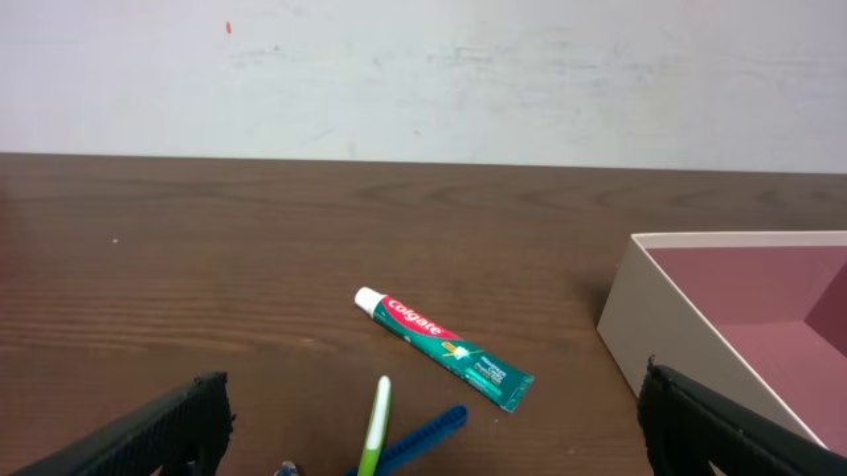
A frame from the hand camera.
Moving forward 8.1 centimeters along where it's aimed, does the hand stay short of the toothpaste tube? Return JSON.
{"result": true}

Which way to the toothpaste tube from the tool tip, left or right? Return JSON.
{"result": "right"}

